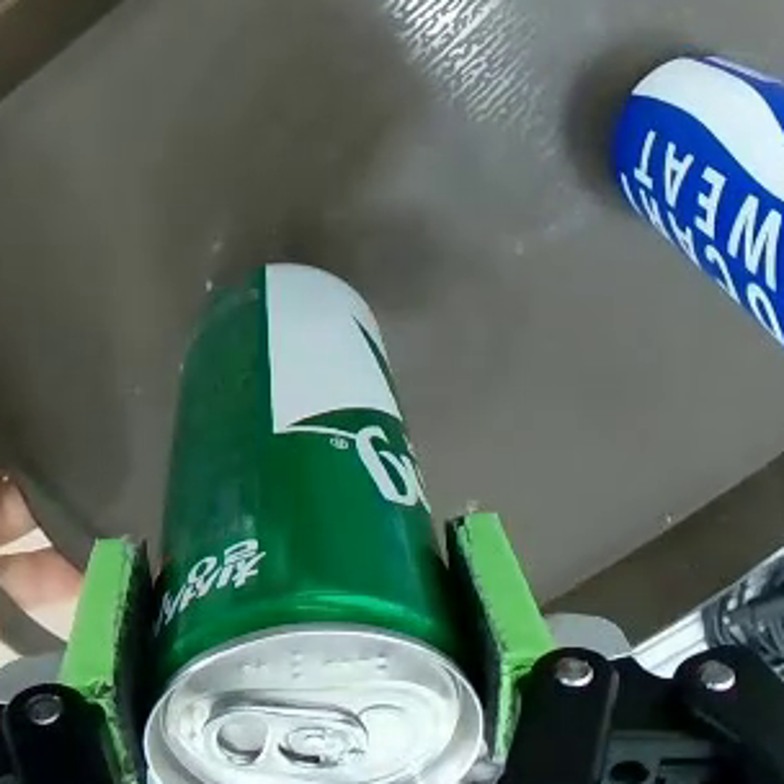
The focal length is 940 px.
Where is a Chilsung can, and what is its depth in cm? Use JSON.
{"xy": [318, 713], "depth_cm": 11.7}
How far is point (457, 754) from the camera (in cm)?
12.2
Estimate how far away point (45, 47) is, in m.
0.207
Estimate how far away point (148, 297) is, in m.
0.245
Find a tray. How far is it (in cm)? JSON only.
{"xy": [346, 42], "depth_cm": 21.8}
